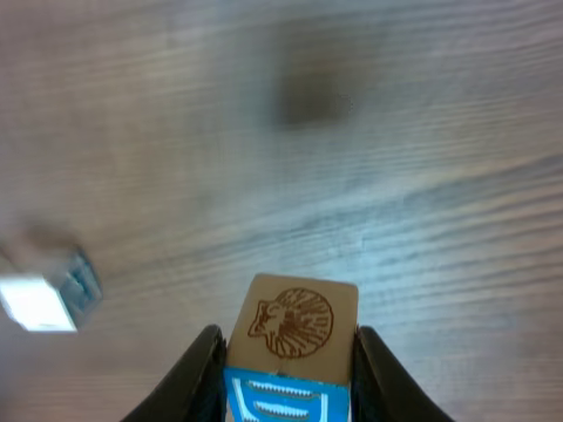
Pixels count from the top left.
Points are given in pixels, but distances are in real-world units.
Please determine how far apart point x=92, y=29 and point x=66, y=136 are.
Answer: Looks like 5.3 centimeters.
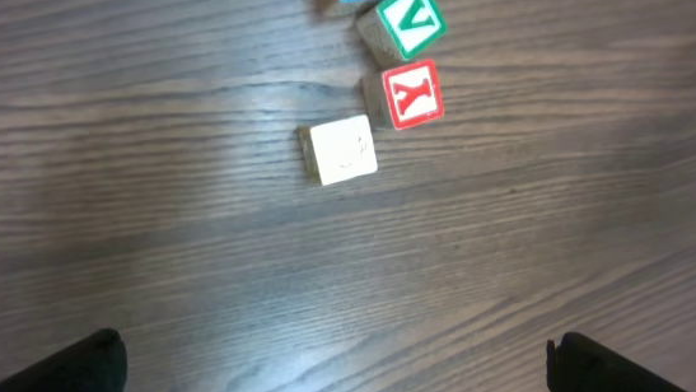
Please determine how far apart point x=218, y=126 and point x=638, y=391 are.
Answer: Looks like 19.9 centimeters.
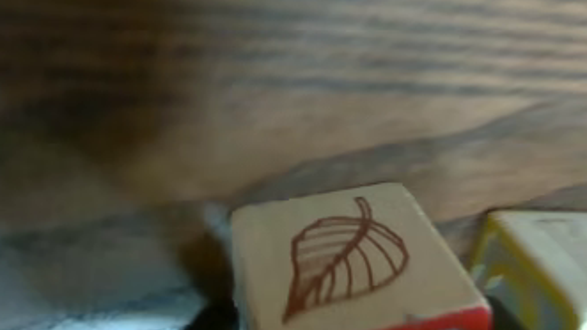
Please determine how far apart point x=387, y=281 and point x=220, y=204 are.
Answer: Looks like 3.0 centimeters.
